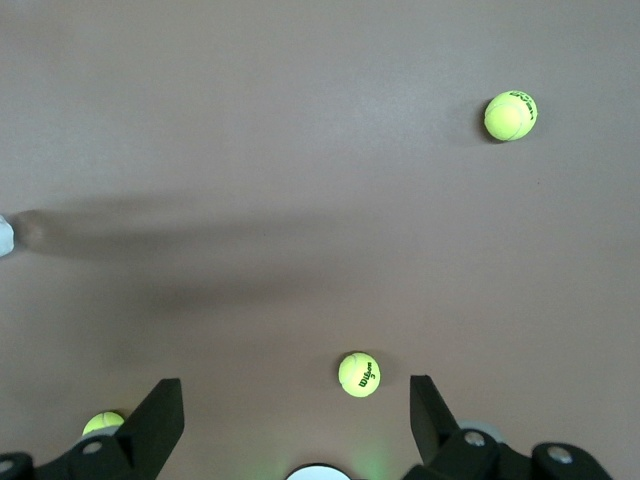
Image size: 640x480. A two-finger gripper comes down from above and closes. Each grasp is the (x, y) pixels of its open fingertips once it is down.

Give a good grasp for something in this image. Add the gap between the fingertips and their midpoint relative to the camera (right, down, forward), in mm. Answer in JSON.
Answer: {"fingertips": [[332, 374], [385, 369]], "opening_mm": 86, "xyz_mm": [60, 213, 632]}

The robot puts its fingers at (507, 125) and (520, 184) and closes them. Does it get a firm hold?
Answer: No

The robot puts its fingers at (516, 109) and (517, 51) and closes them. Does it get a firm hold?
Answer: No

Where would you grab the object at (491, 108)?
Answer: [[503, 85], [511, 147]]

